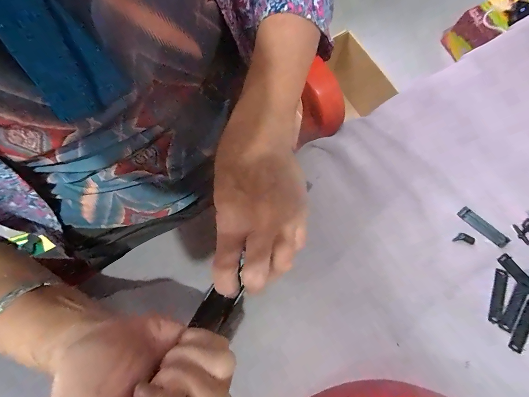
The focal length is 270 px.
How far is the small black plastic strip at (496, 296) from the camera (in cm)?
24.0
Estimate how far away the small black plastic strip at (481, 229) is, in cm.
25.0
